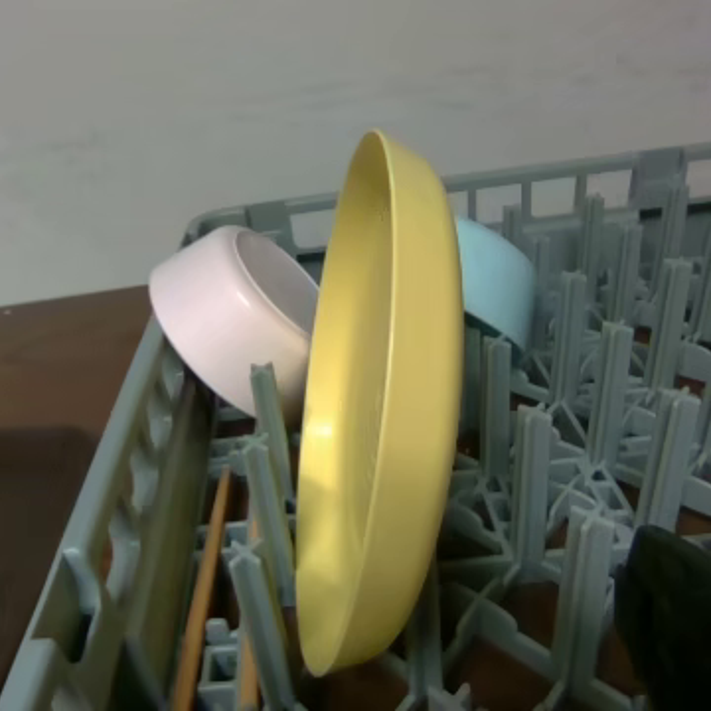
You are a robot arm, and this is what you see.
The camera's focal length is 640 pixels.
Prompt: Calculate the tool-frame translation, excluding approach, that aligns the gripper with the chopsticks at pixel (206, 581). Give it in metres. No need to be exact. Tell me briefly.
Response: Move 0.04m left and 0.14m down.

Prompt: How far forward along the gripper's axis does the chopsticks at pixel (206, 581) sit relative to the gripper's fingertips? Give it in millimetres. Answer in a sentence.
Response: Moving straight along its axis, the tool tip reaches the level of the chopsticks at pixel (206, 581) after 145mm.

